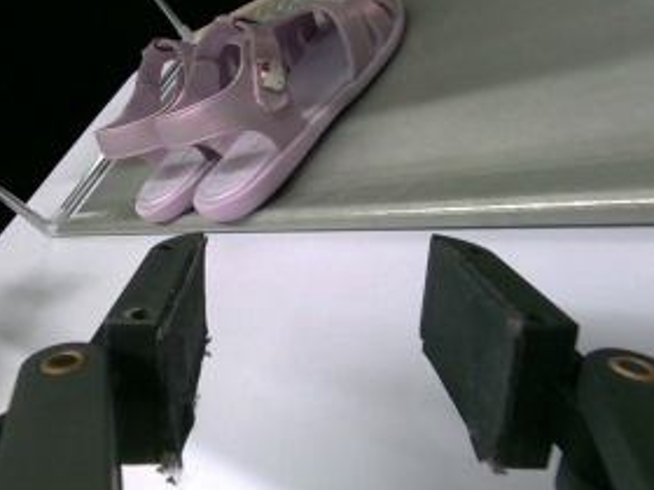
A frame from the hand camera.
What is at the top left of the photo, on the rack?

It is a pair of shiny pinkish-purple sandals.

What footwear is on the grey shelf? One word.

Sandals

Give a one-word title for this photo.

Footwear

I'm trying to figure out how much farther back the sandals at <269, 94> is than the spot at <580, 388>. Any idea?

0.154 metres

